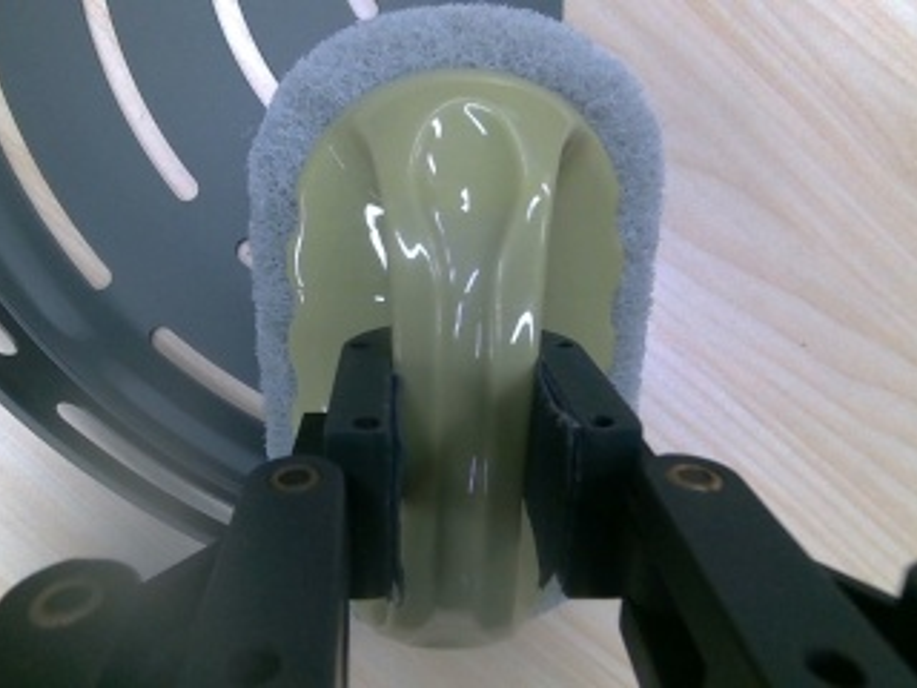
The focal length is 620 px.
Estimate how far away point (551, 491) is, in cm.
8.4
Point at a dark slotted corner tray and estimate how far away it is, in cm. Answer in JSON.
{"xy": [87, 362], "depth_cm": 20.3}
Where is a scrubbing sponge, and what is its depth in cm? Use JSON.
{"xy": [454, 35], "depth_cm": 9.8}
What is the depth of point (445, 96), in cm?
9.3
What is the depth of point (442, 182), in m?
0.091
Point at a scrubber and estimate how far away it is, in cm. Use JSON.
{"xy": [457, 159], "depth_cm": 9.2}
